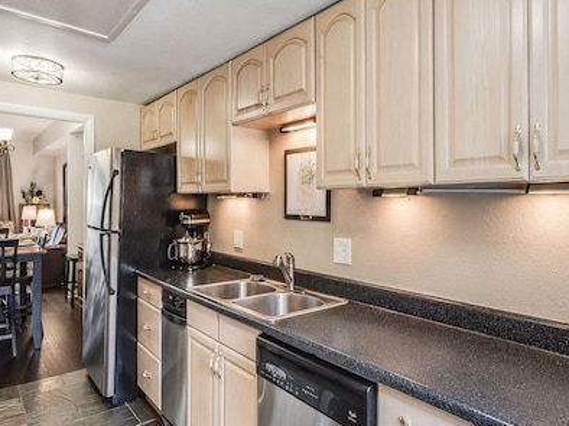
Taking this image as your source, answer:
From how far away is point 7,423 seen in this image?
8.16 feet

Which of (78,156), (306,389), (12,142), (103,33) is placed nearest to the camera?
(306,389)

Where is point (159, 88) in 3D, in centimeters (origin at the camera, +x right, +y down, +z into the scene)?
(-97, -97, 305)

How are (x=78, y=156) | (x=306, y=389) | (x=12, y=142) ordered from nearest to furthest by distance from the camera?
(x=306, y=389), (x=78, y=156), (x=12, y=142)

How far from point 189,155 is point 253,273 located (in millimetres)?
934

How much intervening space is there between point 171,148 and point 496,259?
2.79m

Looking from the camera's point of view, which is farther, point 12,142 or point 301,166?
point 12,142

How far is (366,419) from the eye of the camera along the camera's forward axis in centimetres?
119

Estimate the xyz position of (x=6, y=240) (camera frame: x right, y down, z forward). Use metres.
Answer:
(-2.55, 0.24, 3.65)

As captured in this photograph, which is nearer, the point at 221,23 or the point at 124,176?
the point at 221,23

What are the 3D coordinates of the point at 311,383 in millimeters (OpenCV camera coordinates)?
(89, 570, 1366)

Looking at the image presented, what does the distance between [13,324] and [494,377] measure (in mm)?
3958

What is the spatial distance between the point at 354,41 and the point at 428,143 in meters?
0.57

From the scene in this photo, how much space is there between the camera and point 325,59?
1.73m

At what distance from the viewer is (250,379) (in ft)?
5.59

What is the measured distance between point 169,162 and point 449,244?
2.06 meters

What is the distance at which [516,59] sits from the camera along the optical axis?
1123mm

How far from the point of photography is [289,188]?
2377mm

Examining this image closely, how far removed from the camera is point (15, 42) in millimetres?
2186

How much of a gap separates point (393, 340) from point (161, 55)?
2030 millimetres

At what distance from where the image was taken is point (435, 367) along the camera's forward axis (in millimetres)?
1170

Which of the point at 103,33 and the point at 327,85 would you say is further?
the point at 103,33

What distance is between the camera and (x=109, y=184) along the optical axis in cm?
268
